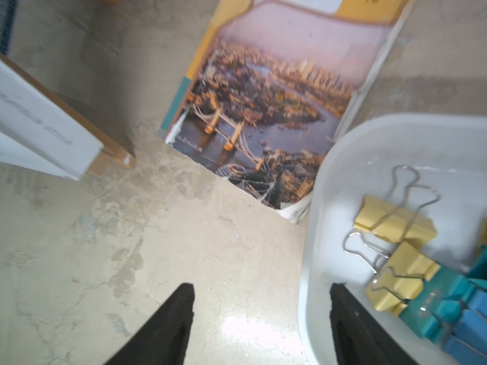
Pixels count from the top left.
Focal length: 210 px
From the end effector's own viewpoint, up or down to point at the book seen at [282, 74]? up
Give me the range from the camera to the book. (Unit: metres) 0.201
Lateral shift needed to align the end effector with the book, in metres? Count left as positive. -0.018
